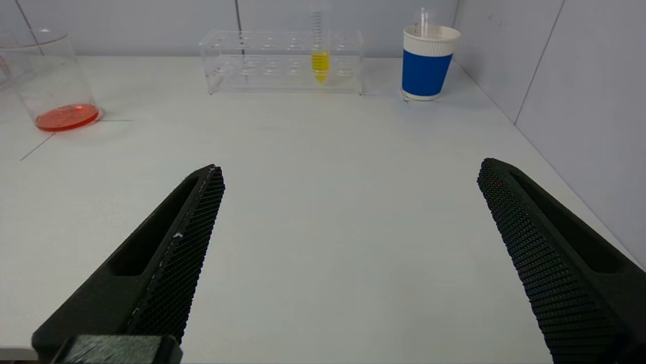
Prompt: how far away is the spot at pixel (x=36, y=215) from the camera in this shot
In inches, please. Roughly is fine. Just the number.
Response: 12

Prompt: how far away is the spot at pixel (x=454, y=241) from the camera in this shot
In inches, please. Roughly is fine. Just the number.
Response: 11

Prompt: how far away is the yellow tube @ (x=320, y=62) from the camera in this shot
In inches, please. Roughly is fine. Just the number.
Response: 20

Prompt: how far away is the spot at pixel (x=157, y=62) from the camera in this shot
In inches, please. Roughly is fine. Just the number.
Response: 25

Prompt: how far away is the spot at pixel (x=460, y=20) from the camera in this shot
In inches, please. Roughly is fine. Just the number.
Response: 25

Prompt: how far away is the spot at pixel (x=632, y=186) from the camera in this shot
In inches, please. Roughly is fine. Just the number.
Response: 11

